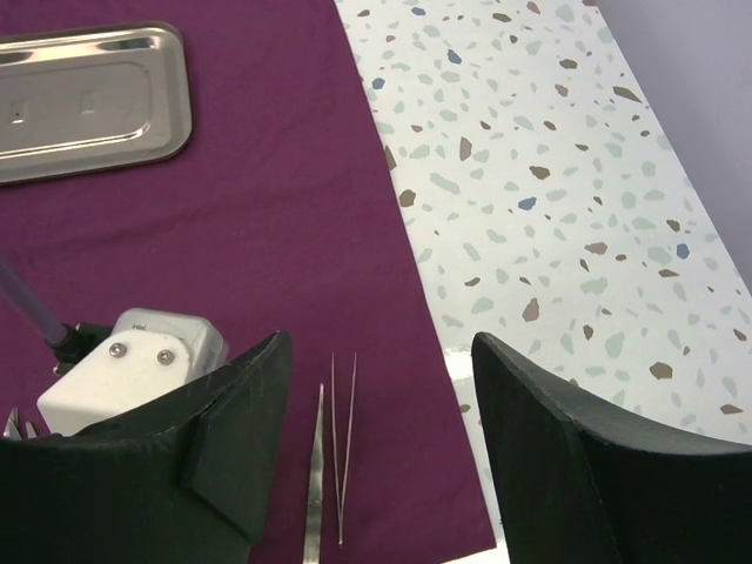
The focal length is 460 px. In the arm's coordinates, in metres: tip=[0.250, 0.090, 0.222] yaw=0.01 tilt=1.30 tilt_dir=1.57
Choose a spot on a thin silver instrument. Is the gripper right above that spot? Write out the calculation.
Thin silver instrument: pixel (314, 487)
Where the gripper would land: (373, 430)
Error right in the image ≈ -0.041 m
Error up in the image ≈ -0.039 m
Image right, in the arm's axes = (cos(yaw), sin(yaw)) = (cos(0.01), sin(0.01)) = (1.000, 0.010)
Image up, in the arm's axes = (-sin(yaw), cos(yaw)) = (-0.010, 1.000)
Move = error right × image right + error up × image up = -0.041 × (1.000, 0.010) + (-0.039) × (-0.010, 1.000) = (-0.041, -0.039) m
New position = tip + move = (0.250, 0.090) + (-0.041, -0.039) = (0.209, 0.051) m
Length of the move = √((-0.041)² + (-0.039)²) = 0.057 m
Lined up (within 0.02 m)? 0.057 ≥ 0.02, so no
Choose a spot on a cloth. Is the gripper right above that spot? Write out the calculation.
Cloth: pixel (267, 229)
Where the gripper would land: (373, 430)
Error right in the image ≈ -0.091 m
Error up in the image ≈ 0.161 m
Image right, in the arm's axes = (cos(yaw), sin(yaw)) = (cos(0.01), sin(0.01)) = (1.000, 0.010)
Image up, in the arm's axes = (-sin(yaw), cos(yaw)) = (-0.010, 1.000)
Move = error right × image right + error up × image up = -0.091 × (1.000, 0.010) + 0.161 × (-0.010, 1.000) = (-0.093, 0.160) m
New position = tip + move = (0.250, 0.090) + (-0.093, 0.160) = (0.157, 0.250) m
Length of the move = √((-0.093)² + 0.160²) = 0.185 m
Lined up (within 0.02 m)? 0.185 ≥ 0.02, so no
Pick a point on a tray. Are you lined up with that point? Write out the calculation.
Tray: pixel (95, 99)
Where the gripper would land: (373, 430)
Error right in the image ≈ -0.262 m
Error up in the image ≈ 0.290 m
Image right, in the arm's axes = (cos(yaw), sin(yaw)) = (cos(0.01), sin(0.01)) = (1.000, 0.010)
Image up, in the arm's axes = (-sin(yaw), cos(yaw)) = (-0.010, 1.000)
Move = error right × image right + error up × image up = -0.262 × (1.000, 0.010) + 0.290 × (-0.010, 1.000) = (-0.265, 0.287) m
New position = tip + move = (0.250, 0.090) + (-0.265, 0.287) = (-0.015, 0.377) m
Length of the move = √((-0.265)² + 0.287²) = 0.391 m
Lined up (within 0.02 m)? 0.391 ≥ 0.02, so no
